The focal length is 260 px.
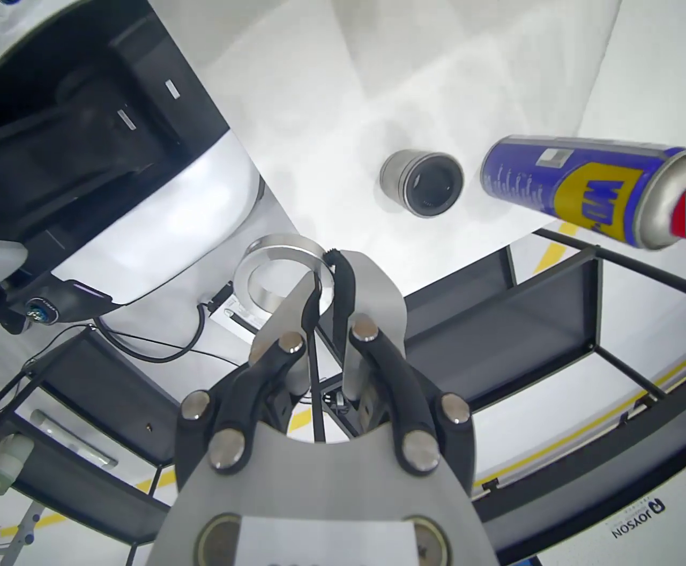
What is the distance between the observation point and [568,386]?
1.520m

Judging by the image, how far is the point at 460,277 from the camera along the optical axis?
3.244 feet

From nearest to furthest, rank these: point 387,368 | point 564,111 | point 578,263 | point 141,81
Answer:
point 387,368, point 564,111, point 141,81, point 578,263

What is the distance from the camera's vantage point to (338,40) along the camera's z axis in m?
0.206

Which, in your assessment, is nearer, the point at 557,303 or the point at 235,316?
the point at 557,303

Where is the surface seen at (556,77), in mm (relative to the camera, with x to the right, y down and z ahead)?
(227, -196, 227)

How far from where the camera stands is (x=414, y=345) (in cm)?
63.8

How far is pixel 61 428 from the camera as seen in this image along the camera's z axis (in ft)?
3.501

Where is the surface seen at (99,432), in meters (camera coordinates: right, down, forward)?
(-1.083, 0.746, 1.135)

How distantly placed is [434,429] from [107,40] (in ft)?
2.325

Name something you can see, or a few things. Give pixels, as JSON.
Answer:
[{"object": "metal ring", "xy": [280, 243]}]

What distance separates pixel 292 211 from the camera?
0.270m

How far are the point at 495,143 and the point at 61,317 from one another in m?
0.818

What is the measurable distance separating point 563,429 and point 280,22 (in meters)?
2.761

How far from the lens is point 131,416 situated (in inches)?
42.52

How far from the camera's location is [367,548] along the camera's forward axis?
0.042 meters

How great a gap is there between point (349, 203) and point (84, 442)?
1712mm
